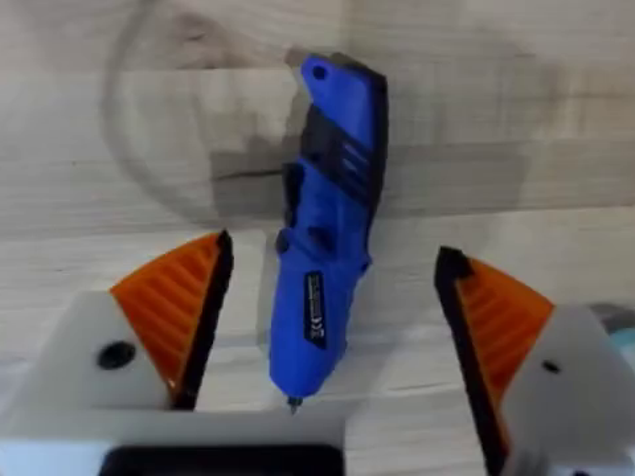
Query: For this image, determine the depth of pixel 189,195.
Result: 0.280 m or so.
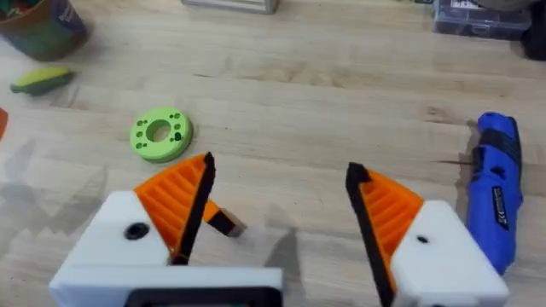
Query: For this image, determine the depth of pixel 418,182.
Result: 0.405 m or so.
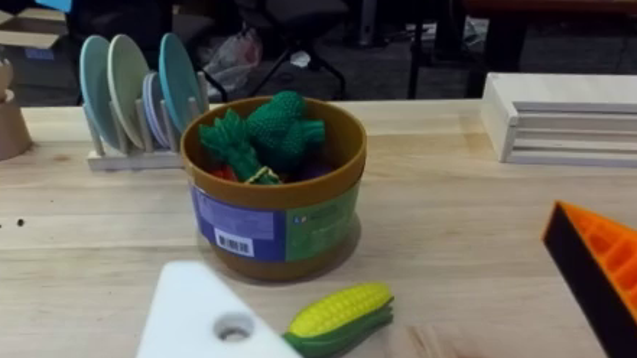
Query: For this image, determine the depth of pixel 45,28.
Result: 2.738 m or so.
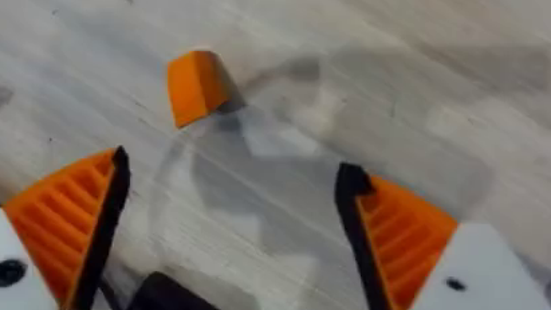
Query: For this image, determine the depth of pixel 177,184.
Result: 0.366 m or so.
